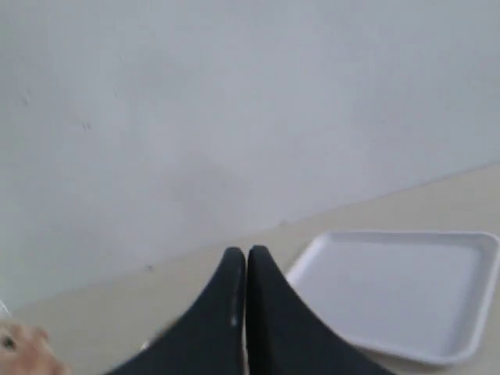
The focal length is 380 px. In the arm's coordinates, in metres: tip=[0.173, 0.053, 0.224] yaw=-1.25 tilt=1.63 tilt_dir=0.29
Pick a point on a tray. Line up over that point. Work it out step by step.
Tray: at (399, 288)
Spot straight below the gripper: below the picture
Error right in the picture ≈ 0.076 m
Error up in the picture ≈ 0.293 m
Picture right, in the arm's axes = (cos(yaw), sin(yaw)) = (cos(-1.25), sin(-1.25)) = (0.315, -0.949)
Picture up, in the arm's axes = (-sin(yaw), cos(yaw)) = (0.949, 0.315)
Move = error right × picture right + error up × picture up = 0.076 × (0.315, -0.949) + 0.293 × (0.949, 0.315) = (0.302, 0.020) m
New position = tip + move = (0.173, 0.053) + (0.302, 0.020) = (0.475, 0.073) m
Length of the move = √(0.302² + 0.020²) = 0.303 m
Lined up already (within 0.02 m)? 0.303 ≥ 0.02, so no
